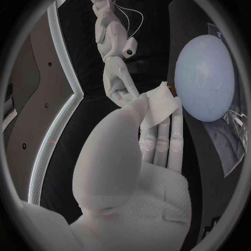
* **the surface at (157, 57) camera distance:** 74.9 cm
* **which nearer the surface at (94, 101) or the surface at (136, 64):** the surface at (136, 64)
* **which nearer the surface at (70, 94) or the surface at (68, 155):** the surface at (68, 155)
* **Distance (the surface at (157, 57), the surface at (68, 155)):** 159.8 cm
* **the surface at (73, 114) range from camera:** 111.1 cm
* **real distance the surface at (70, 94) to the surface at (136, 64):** 125.6 cm
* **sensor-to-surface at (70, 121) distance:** 102.9 cm
